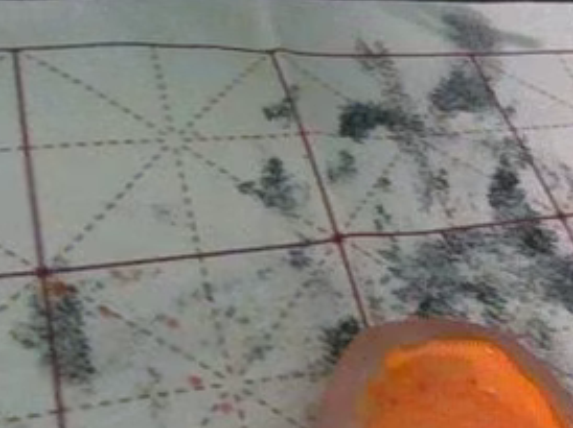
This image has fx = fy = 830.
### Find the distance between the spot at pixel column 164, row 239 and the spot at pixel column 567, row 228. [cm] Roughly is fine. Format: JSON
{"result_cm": 16}

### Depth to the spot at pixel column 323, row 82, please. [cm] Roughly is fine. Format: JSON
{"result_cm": 35}

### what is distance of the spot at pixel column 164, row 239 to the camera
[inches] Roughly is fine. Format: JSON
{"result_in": 11}

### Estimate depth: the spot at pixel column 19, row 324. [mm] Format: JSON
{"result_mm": 259}

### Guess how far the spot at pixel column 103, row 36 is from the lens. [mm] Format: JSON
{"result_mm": 343}

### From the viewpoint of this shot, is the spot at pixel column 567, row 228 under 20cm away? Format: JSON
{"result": false}

